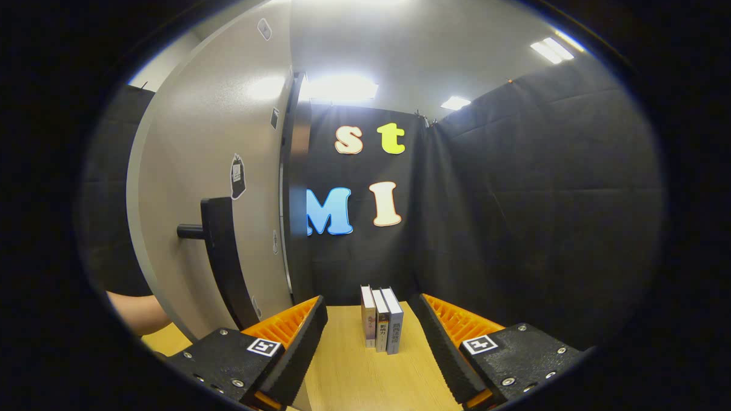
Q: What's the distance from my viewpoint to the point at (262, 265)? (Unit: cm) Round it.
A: That's 26 cm.
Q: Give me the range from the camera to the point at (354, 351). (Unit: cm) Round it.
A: Approximately 47 cm.
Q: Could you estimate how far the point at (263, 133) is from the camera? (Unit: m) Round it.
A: I'd say 0.27 m.
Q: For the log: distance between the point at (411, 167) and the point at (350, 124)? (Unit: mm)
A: The distance is about 600 mm.
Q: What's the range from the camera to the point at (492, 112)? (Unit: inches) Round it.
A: Close to 29 in.
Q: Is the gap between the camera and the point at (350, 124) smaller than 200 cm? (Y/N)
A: Y
